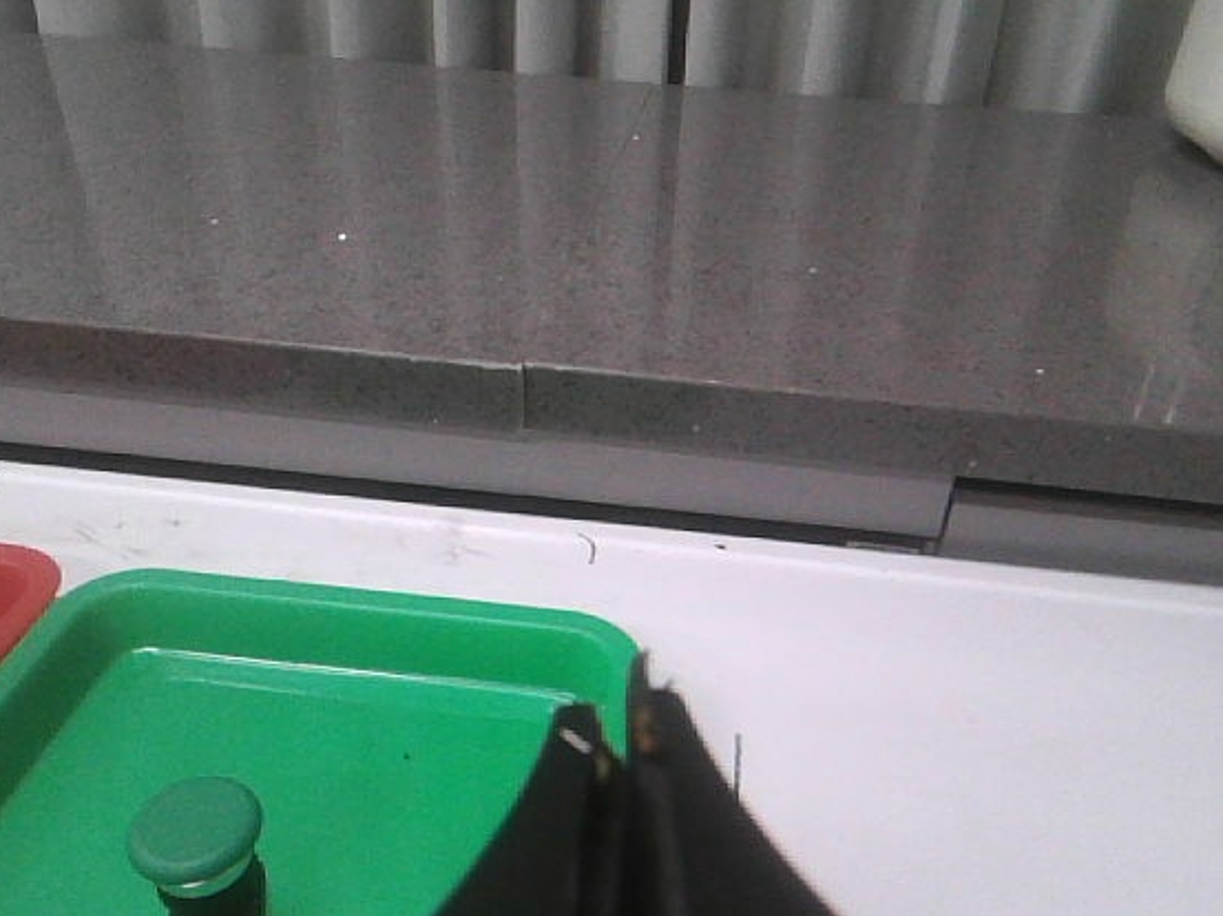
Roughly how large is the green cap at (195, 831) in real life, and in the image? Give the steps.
Real size ~ 3.6 cm
Endpoints: (150, 802), (244, 864)
Size in pixels = sqrt((244 - 150)**2 + (864 - 802)**2) = 113 px
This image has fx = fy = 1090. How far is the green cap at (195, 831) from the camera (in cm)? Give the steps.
Distance from the camera = focal length * real size / size in pixels = 1090 * 3.6 / 113 = 34.7 cm
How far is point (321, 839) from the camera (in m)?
0.413
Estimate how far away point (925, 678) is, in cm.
50.6
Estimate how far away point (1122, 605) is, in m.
0.558
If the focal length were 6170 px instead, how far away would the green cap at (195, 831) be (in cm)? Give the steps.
Distance from the camera = focal length * real size / size in pixels = 6170 * 3.6 / 113 = 196.6 cm
